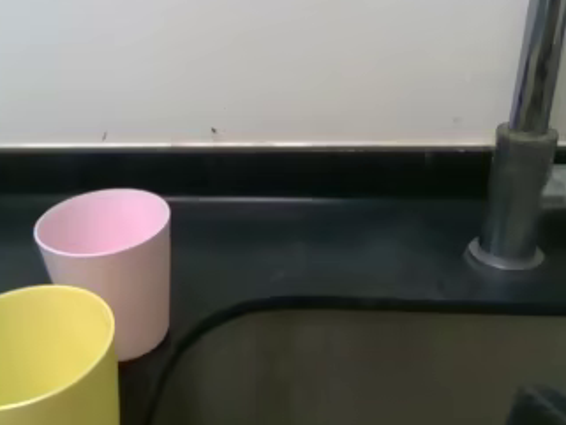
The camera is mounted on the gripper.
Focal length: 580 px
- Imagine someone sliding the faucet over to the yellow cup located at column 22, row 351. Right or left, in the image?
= left
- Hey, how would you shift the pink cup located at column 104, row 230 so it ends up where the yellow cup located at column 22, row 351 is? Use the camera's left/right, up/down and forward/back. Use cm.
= left by 1.8; down by 5.0; back by 9.7
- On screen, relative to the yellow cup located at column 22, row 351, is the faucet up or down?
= up
